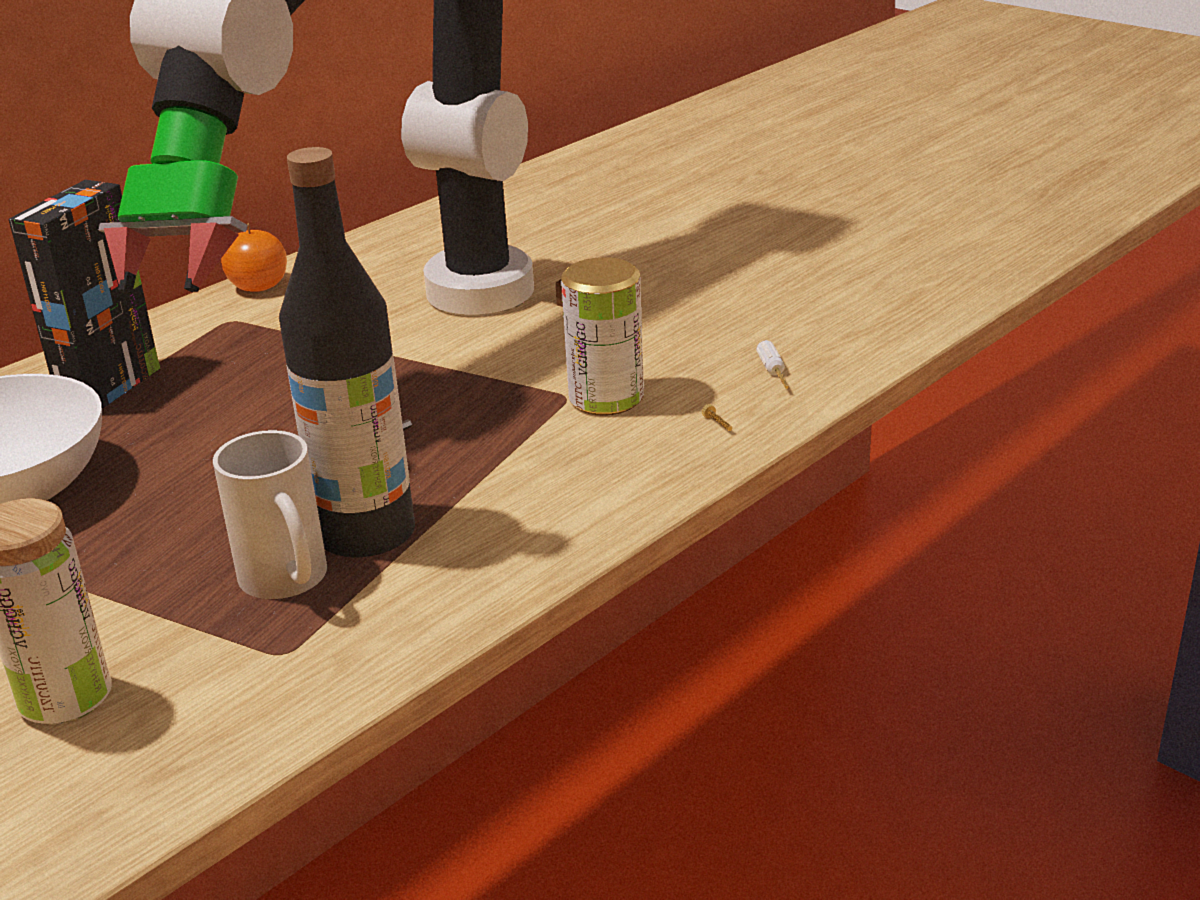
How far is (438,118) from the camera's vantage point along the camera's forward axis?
139.4 centimetres

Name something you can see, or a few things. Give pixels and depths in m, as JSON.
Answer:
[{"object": "mug", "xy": [271, 513], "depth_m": 1.049}, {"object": "bolt", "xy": [711, 413], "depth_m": 1.274}]

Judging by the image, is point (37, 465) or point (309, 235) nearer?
point (309, 235)

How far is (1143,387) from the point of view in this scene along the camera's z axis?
3.21 meters

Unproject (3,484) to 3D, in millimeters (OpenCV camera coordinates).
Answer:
(-451, 26, 1136)

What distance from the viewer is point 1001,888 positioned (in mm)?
2047

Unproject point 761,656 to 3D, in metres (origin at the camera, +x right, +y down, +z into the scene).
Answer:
(0.268, 0.343, 2.495)

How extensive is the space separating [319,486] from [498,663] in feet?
0.63

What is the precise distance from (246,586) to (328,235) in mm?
264

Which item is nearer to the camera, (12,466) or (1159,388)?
(12,466)

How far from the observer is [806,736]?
2324 mm

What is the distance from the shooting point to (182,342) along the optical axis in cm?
145.3

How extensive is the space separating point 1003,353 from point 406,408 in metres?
2.32

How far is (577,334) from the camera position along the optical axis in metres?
1.26

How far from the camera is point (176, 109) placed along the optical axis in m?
1.11

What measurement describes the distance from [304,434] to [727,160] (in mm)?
881

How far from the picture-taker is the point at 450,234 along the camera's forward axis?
1.46 m

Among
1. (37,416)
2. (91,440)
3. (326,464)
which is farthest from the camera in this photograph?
(37,416)
